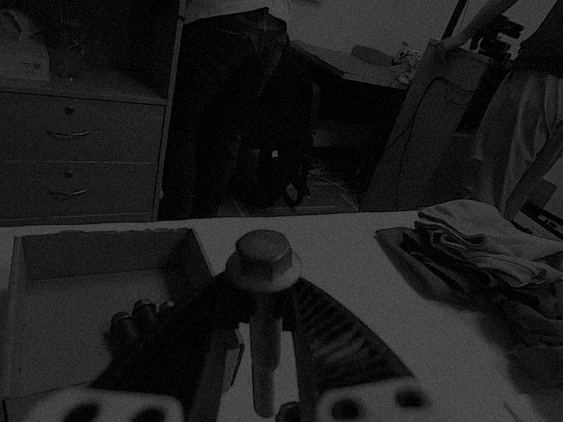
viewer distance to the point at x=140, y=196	150.7 cm
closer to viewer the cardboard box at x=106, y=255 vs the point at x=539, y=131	the cardboard box at x=106, y=255
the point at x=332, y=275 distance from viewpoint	48.7 cm
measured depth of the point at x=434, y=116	179.2 cm
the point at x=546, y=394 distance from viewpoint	39.7 cm
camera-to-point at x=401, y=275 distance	52.3 cm
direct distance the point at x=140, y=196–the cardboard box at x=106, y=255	118.2 cm
